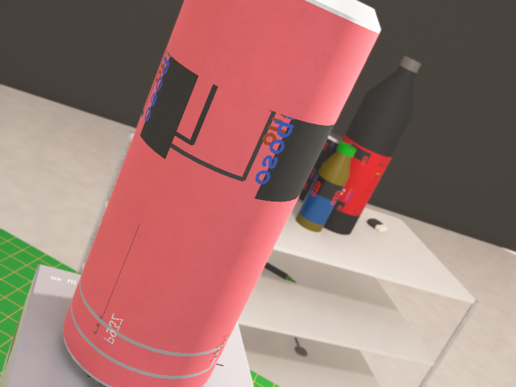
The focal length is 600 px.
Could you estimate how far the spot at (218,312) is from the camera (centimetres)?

17.9 cm

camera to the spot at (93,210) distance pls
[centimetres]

227.8 cm

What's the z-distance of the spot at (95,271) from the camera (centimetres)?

18.1 cm

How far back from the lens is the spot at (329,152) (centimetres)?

107.2 cm

